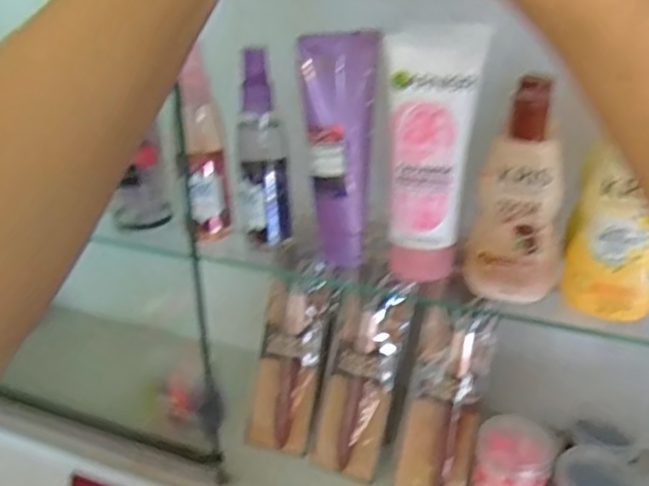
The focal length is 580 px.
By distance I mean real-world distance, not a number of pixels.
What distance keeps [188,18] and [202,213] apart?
21.4 centimetres

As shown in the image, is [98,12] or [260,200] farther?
[260,200]

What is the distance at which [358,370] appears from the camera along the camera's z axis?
19.96 inches

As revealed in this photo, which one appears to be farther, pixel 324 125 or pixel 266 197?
pixel 266 197

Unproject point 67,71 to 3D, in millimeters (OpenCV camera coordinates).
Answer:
(-92, -61, 211)

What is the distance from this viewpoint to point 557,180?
0.330 m

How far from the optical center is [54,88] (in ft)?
0.677

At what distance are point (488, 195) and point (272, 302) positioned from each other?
0.869 feet

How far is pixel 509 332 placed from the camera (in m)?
0.507

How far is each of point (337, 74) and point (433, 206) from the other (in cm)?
10.3

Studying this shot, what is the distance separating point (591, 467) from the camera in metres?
0.401

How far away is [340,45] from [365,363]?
27.2 centimetres

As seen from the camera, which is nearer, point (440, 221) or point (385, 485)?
point (440, 221)

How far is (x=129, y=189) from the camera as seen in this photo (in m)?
0.468

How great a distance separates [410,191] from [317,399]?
9.74 inches

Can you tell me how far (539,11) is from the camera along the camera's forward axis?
202 millimetres

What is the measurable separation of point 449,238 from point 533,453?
0.180 metres

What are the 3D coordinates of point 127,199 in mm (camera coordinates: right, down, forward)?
(-162, -36, 486)

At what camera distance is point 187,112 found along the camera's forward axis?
16.60 inches

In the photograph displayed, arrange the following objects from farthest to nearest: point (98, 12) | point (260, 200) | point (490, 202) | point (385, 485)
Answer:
point (385, 485) → point (260, 200) → point (490, 202) → point (98, 12)

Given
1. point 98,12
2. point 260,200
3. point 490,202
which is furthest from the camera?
point 260,200

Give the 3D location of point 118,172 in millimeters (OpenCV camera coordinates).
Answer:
(-85, -30, 244)

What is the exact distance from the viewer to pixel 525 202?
0.336 metres
